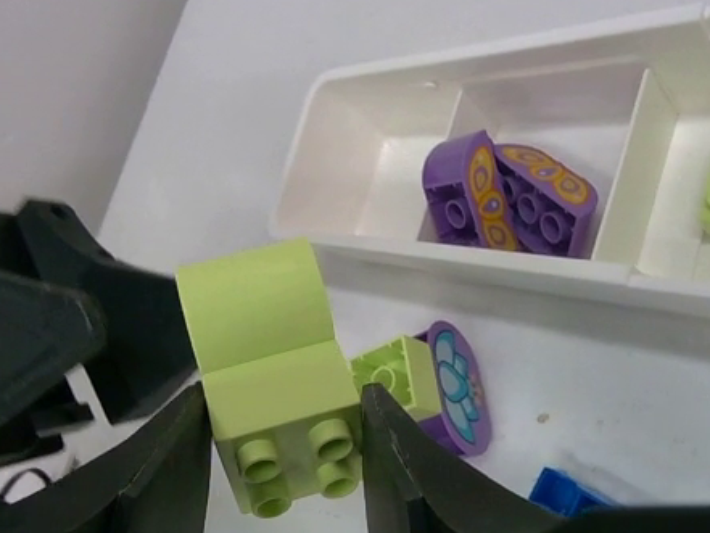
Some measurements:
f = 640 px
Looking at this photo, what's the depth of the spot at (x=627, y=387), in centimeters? The spot at (x=627, y=387) sits about 26.1 cm away.
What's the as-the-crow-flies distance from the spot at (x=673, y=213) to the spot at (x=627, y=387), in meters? roughly 0.073 m
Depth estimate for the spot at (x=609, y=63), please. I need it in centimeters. The spot at (x=609, y=63) sits about 26.2 cm away.
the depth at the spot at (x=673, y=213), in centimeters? The depth is 26.7 cm.
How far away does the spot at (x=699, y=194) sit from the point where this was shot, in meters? Roughly 0.264 m from the viewpoint.
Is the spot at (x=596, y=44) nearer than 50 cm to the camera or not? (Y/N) Y.
